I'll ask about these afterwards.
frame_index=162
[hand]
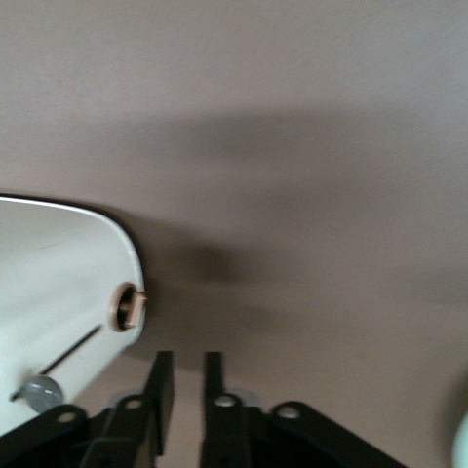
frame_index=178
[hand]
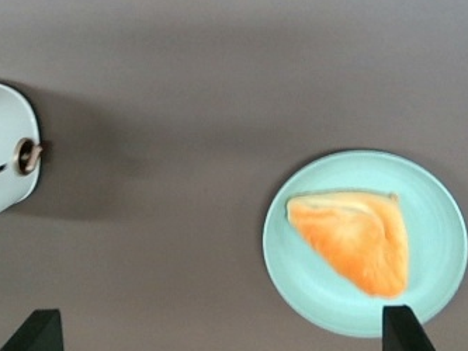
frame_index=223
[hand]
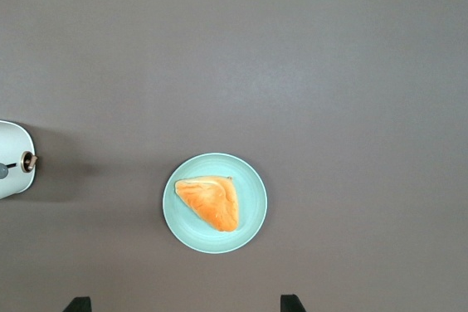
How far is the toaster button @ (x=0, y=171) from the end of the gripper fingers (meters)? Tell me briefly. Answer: The toaster button @ (x=0, y=171) lies roughly 0.441 metres from the fingertips.
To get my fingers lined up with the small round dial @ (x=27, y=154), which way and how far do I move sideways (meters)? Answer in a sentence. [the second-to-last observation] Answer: The off-center distance of the small round dial @ (x=27, y=154) from the gripper centerline is 0.228 metres left.
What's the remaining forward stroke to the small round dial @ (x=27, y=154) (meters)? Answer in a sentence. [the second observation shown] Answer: The axial distance from the jaws to the small round dial @ (x=27, y=154) is 0.386 metres.
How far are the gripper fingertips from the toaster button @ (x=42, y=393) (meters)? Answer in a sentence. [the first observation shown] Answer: The gap from the gripper tips to the toaster button @ (x=42, y=393) is around 0.099 metres.
